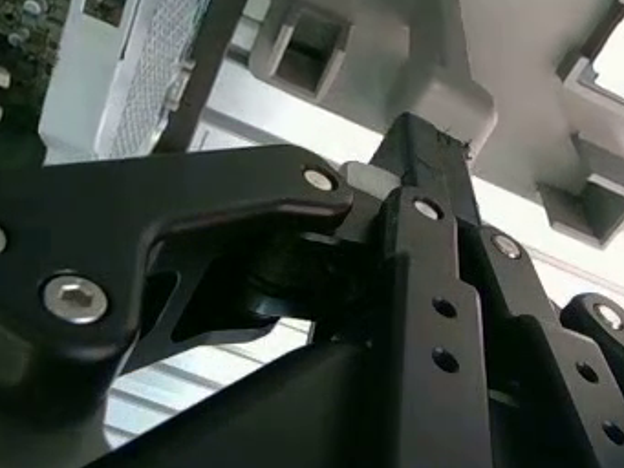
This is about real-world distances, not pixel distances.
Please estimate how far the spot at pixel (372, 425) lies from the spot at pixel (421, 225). 4.4 cm
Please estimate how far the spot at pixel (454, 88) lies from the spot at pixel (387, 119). 15.6 cm
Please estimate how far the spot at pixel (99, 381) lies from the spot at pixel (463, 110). 17.1 cm
